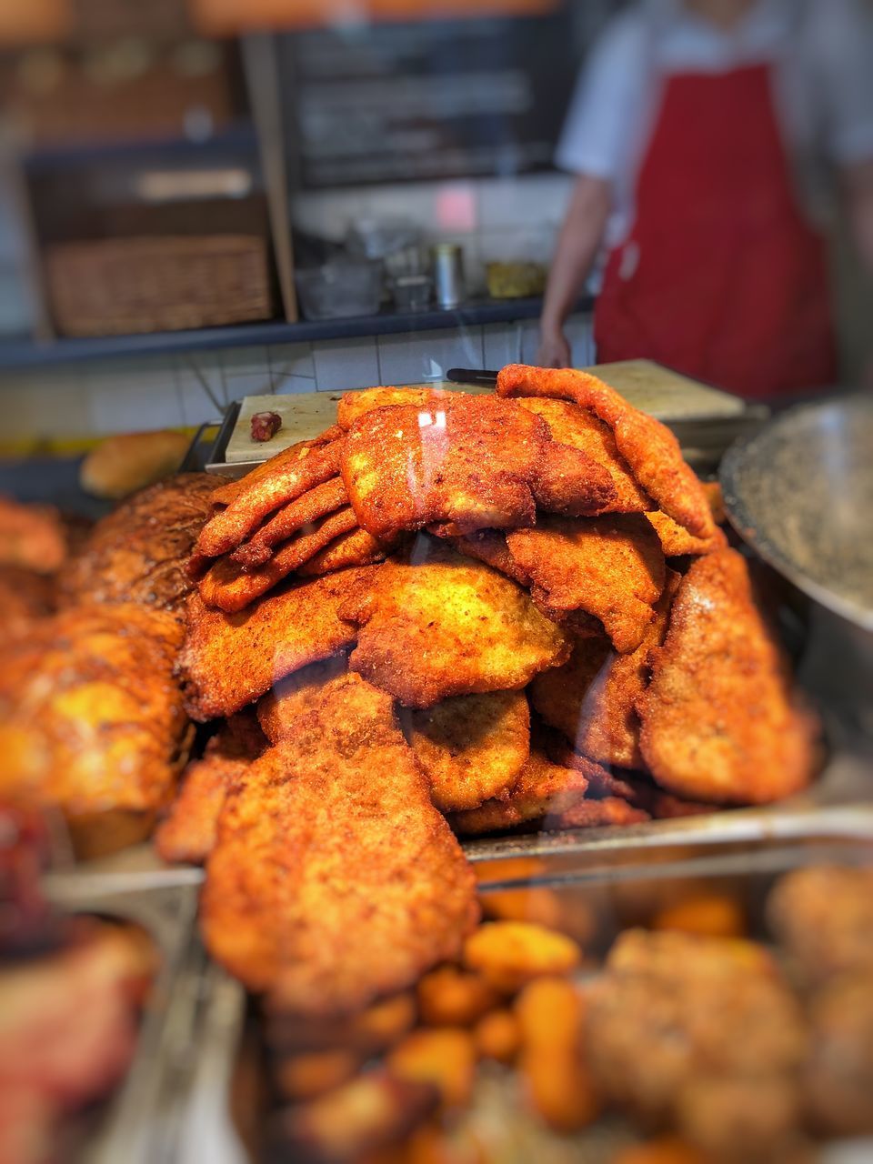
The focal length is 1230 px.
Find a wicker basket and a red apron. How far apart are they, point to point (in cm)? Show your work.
Wicker basket: at (157, 284), depth: about 225.3 cm
Red apron: at (720, 249), depth: about 235.5 cm
Difference in the image plane: about 105.9 cm
Depth difference = 235.5 - 225.3 = 10.2 cm
Distance = sqrt(difference in the image plane^2 + depth difference^2) = sqrt(105.9^2 + 10.2^2) = 106.4 cm
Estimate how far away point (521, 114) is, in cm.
221.7
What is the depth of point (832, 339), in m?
2.328
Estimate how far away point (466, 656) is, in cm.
259.4
